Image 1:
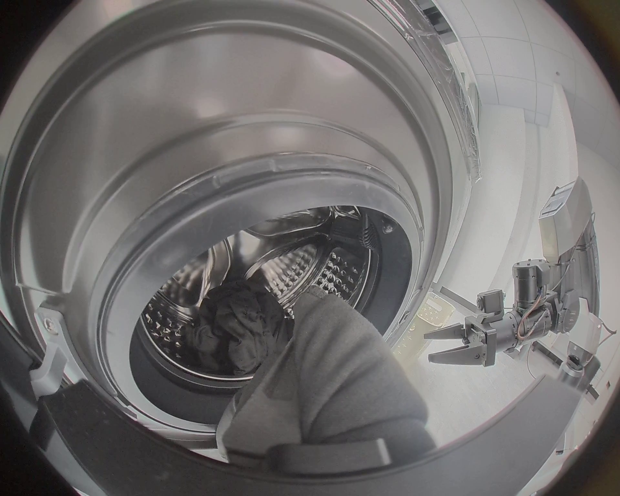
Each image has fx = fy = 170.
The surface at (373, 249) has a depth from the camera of 21.7 cm.
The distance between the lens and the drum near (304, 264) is 50.2 cm.
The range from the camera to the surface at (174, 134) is 3.8 cm.
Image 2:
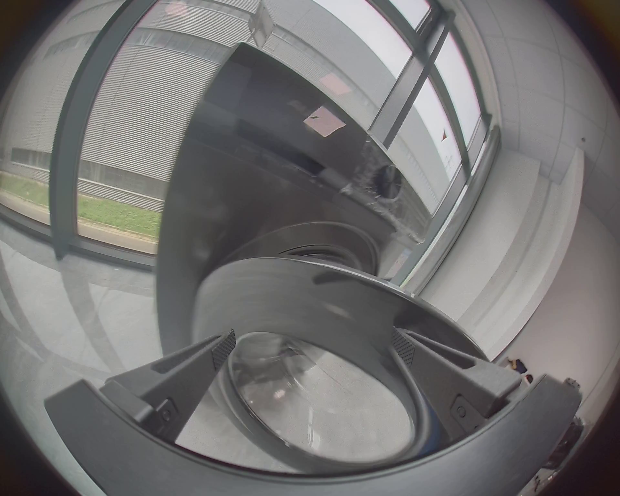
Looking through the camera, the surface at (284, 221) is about 23.2 cm away.
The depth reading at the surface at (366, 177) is 24.2 cm.
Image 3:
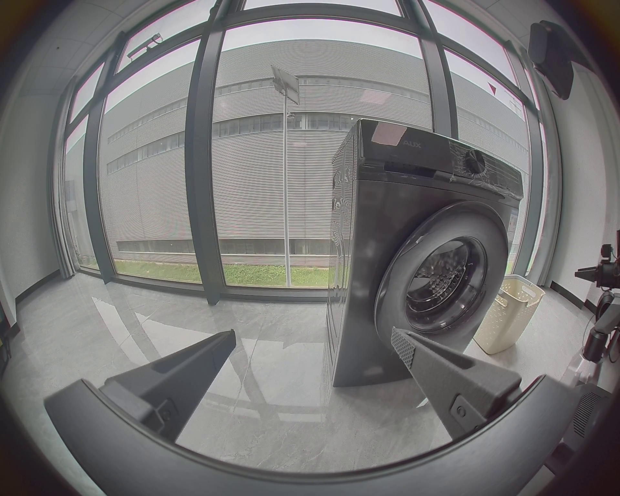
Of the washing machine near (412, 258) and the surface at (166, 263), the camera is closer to the washing machine near (412, 258).
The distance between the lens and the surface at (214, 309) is 97.6 cm.
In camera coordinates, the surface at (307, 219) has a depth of 100.4 cm.
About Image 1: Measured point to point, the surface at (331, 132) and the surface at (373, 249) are 17.8 cm apart.
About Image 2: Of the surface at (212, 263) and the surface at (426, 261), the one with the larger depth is the surface at (426, 261).
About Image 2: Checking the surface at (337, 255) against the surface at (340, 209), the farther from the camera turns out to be the surface at (337, 255).
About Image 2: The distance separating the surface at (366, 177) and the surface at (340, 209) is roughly 6.5 cm.
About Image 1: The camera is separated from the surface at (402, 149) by 9.3 cm.
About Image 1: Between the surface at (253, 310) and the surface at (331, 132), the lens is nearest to the surface at (331, 132).
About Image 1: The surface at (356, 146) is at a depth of 7.5 cm.
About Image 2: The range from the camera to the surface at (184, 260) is 19.6 cm.
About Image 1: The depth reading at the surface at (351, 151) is 7.4 cm.
